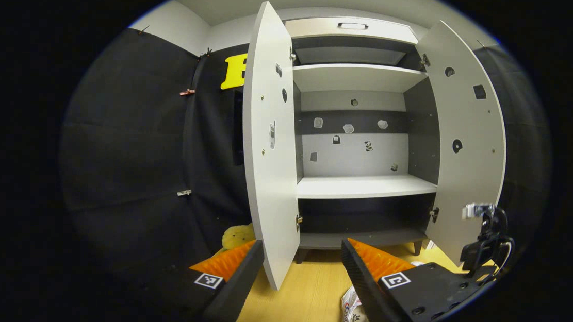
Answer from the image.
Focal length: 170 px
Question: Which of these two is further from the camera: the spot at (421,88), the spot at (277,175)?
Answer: spot at (421,88)

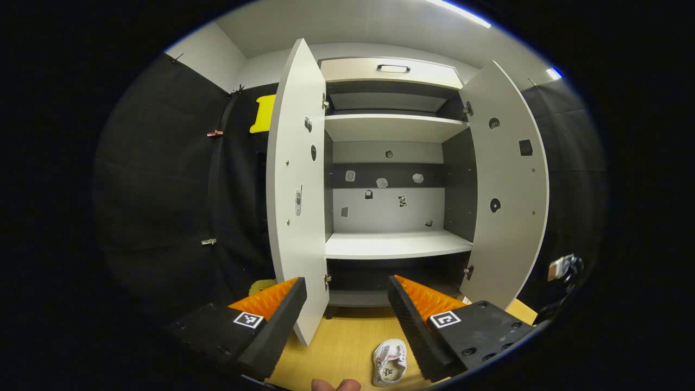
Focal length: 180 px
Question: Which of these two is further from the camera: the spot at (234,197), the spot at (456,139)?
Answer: spot at (234,197)

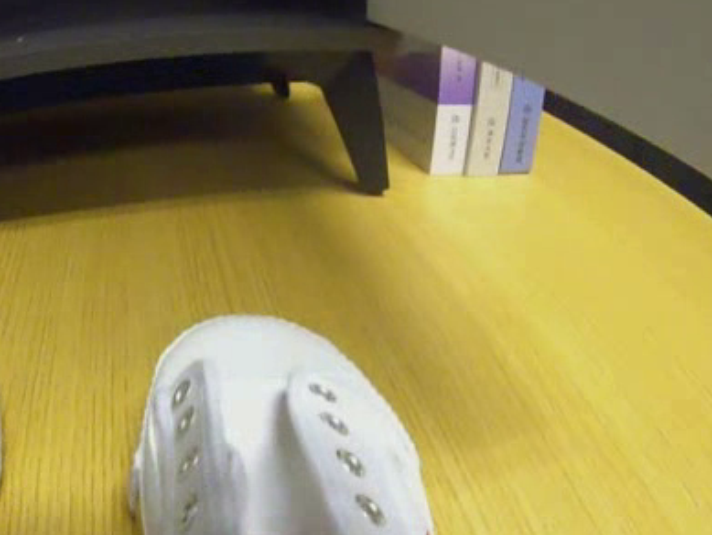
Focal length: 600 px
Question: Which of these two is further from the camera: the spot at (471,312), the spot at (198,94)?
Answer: spot at (198,94)

